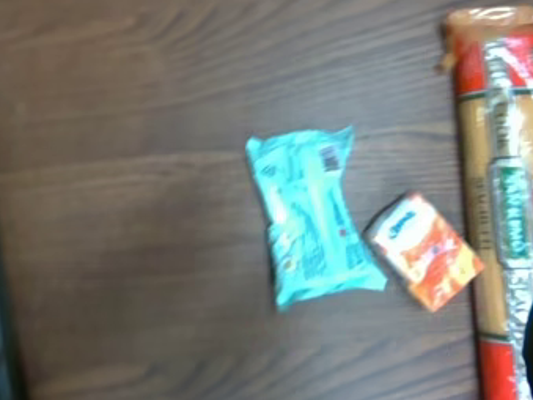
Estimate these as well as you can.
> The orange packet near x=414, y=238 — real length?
7.5 cm
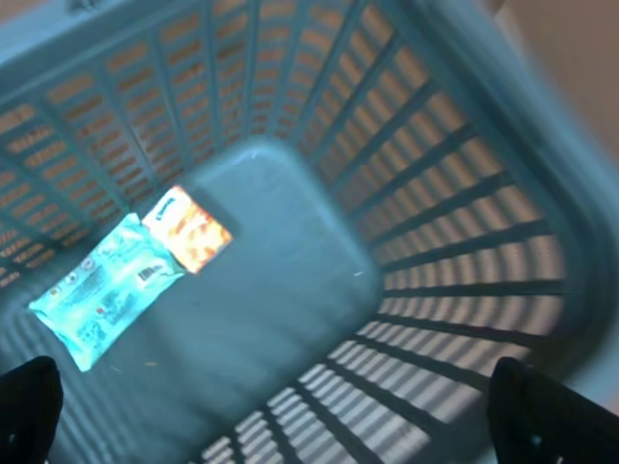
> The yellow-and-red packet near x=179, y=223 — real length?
7.5 cm
